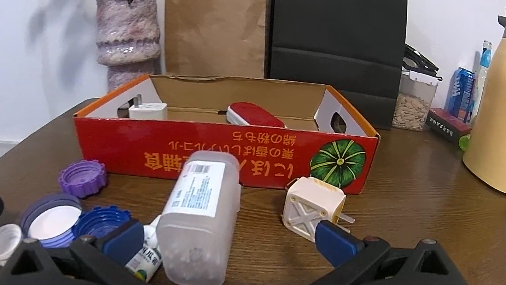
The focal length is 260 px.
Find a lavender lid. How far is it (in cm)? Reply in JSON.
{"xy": [83, 179], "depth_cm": 24.1}
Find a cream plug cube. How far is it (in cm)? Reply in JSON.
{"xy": [311, 201], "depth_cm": 19.4}
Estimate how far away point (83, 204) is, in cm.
23.5
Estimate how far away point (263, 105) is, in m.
0.454
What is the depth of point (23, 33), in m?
0.519
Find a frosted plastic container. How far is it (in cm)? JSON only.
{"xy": [197, 222], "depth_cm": 13.8}
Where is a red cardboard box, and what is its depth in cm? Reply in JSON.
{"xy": [272, 157], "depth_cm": 25.1}
